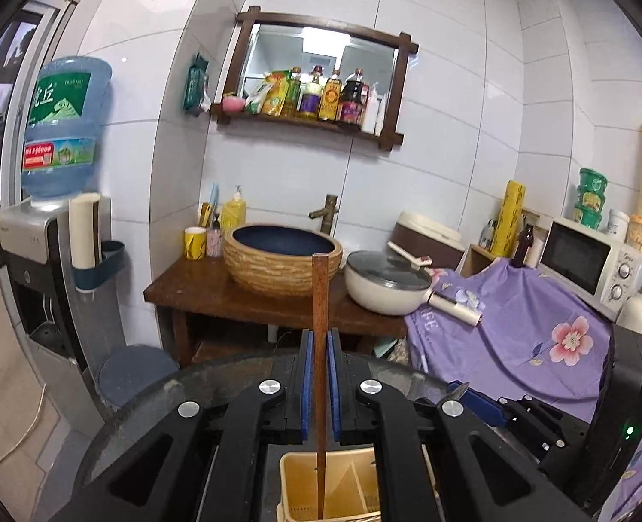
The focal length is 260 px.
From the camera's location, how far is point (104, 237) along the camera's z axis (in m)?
0.603

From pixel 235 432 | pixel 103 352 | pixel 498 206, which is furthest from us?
pixel 498 206

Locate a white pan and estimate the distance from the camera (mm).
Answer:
(387, 288), 712 mm

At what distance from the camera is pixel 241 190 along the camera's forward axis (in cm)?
102.3

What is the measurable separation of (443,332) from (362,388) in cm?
77.2

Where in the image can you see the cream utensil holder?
[292,490]

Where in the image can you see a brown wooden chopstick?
[320, 323]

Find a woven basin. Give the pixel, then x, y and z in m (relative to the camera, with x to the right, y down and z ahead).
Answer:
(281, 258), at (-0.101, -0.006, 0.680)

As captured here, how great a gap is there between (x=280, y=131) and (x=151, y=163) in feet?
1.777

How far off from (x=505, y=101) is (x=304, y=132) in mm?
1069

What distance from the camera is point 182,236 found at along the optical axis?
899mm

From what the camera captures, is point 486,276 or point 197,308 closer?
point 197,308

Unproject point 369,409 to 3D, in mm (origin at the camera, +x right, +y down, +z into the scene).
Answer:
(15, 44, 69)

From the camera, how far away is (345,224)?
1109 millimetres

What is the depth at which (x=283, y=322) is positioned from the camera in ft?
2.295

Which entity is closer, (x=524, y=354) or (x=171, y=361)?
(x=524, y=354)

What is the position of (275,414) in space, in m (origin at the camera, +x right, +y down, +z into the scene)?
(-0.013, 0.044, 0.066)

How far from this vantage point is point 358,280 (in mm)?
757

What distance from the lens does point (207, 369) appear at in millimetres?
447

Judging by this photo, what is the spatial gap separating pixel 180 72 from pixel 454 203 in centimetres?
121.7

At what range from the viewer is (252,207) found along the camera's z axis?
3.450 feet

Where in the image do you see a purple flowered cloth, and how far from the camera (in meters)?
[537,344], 0.615 meters

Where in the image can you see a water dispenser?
(43, 280)
